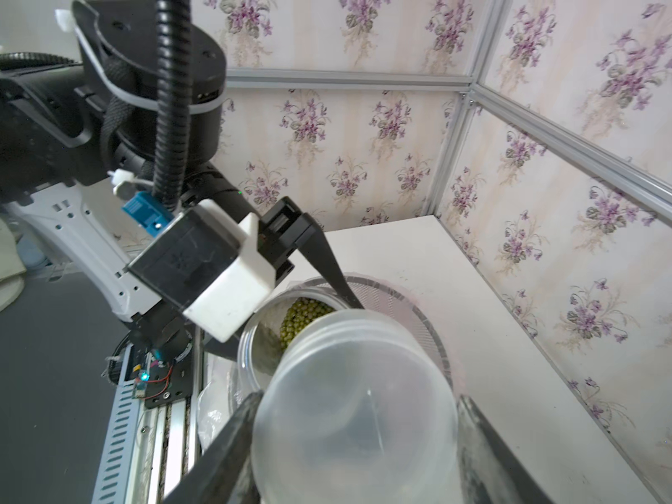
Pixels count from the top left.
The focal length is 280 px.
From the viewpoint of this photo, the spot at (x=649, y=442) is 47.0 centimetres away.
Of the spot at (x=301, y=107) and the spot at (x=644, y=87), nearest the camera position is the spot at (x=644, y=87).
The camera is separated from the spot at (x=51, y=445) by 47.4 centimetres.
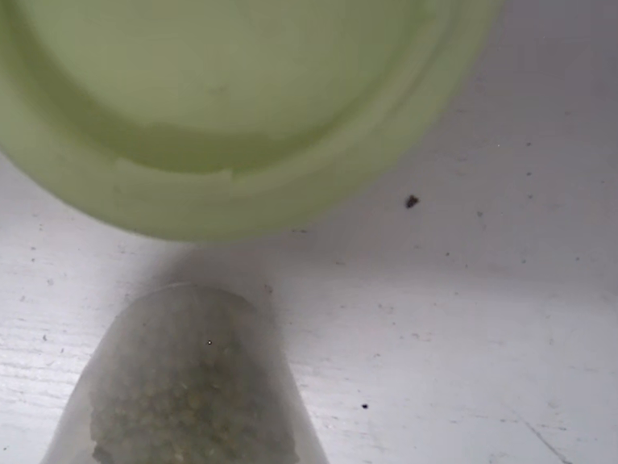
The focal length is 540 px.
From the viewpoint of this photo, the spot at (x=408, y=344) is 19.8 centimetres away.
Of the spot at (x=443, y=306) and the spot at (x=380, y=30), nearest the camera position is the spot at (x=380, y=30).
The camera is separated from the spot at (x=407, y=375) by 19.9 centimetres.
